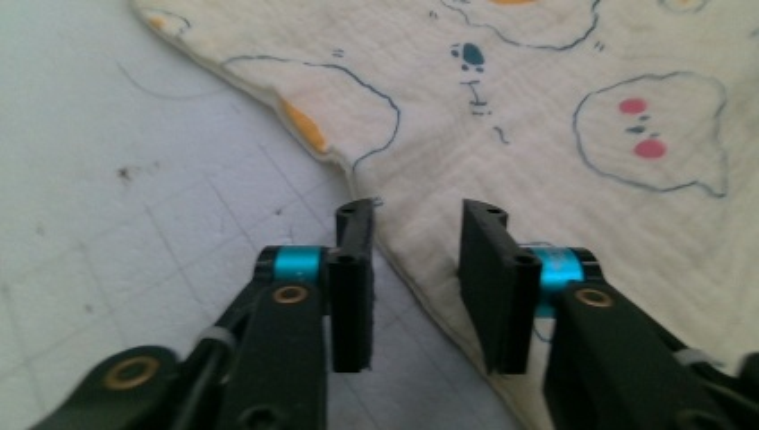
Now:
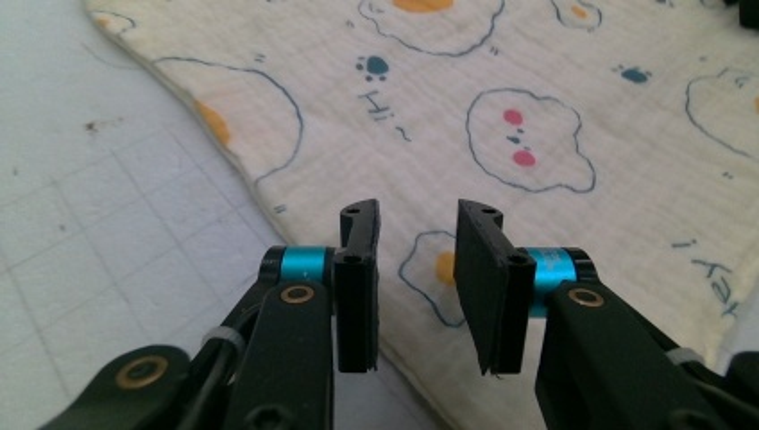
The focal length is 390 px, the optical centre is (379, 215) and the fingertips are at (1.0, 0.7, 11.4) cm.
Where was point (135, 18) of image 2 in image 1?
[189, 17]
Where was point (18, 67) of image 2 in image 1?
[53, 92]
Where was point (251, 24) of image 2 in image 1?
[320, 12]
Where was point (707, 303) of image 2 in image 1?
out of view
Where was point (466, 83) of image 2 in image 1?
[570, 83]
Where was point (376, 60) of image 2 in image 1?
[472, 48]
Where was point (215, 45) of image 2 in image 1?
[284, 39]
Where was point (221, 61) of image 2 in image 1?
[295, 57]
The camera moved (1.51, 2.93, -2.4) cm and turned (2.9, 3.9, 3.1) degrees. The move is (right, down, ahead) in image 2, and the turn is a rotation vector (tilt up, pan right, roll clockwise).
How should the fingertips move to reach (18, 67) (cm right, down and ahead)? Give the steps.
Match in image 1: (53, 92)
Lens distortion: small
Corrected for the turn = (53, 92) rotated by (-2.9, -3.9, -3.1) degrees = (4, 126)
Parallax in y = 126 - 67 = 59 px
Pixels from centre = 126 - 215 = -89 px
Depth = (focal length × move down - pixels from centre × move ahead) / parallax = (390 × 2.93 - (-89) × (-2.4)) / 59 = (1142.7 - 213.6) / 59 = 929.1 / 59 = 15.7 cm
Right of the camera ≈ -14.7 cm
Down from the camera ≈ -6.0 cm
From the fingertips = (right, down, depth) - fingertips = (-14.7, -6.0, 15.7) - (1.0, 0.7, 11.4) = (-15.7, -6.7, 4.3) cm
Between the fingers? no
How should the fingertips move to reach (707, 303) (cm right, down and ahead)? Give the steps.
Match in image 1: out of view, so can't triangulate
Depth ≈ 12.2 cm
Right of the camera = (x - centre x) × depth / focal length = (707 - 379) × 12.2 / 390 = 10.3 cm
Down from the camera = (y - centre y) × depth / focal length = (303 - 215) × 12.2 / 390 = 2.8 cm
From the fingertips = (right, down, depth) - fingertips = (10.3, 2.8, 12.2) - (1.0, 0.7, 11.4) = (9.3, 2.1, 0.8) cm
Between the fingers? no
